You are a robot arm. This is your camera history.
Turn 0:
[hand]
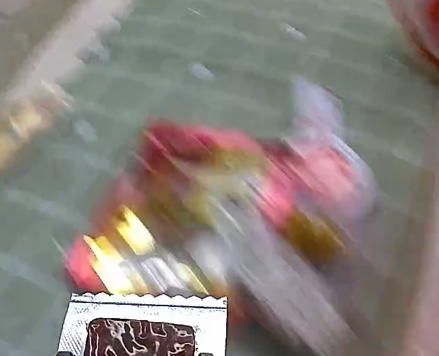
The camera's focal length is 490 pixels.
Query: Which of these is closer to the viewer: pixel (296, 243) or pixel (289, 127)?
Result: Pixel (296, 243).
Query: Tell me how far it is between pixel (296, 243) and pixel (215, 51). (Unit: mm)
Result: Looks like 223mm.
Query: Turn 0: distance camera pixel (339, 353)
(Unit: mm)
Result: Its depth is about 248mm.
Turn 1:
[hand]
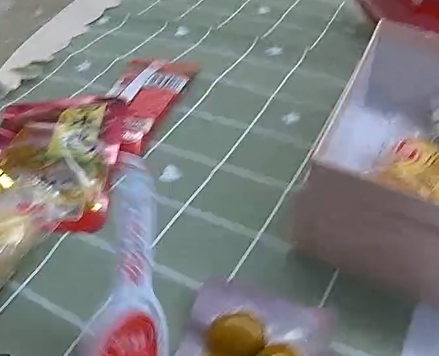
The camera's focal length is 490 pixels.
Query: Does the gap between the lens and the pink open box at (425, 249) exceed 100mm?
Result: yep
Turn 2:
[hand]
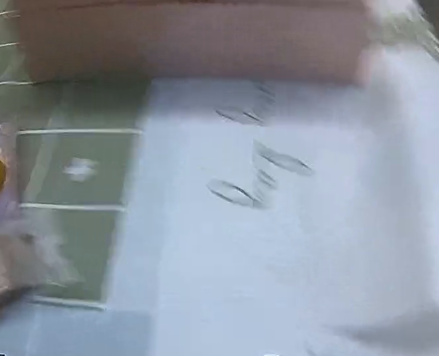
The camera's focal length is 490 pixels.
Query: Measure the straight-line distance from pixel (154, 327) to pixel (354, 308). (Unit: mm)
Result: The distance is about 81mm.
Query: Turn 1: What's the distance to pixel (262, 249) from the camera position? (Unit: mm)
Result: Roughly 281mm.
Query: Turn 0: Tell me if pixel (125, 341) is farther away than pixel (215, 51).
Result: nope
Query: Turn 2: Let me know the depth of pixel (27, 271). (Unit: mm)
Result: 205mm.
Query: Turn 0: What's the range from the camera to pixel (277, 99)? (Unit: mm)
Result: Looks like 387mm.
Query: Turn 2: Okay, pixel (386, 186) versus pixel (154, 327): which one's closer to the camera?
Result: pixel (154, 327)
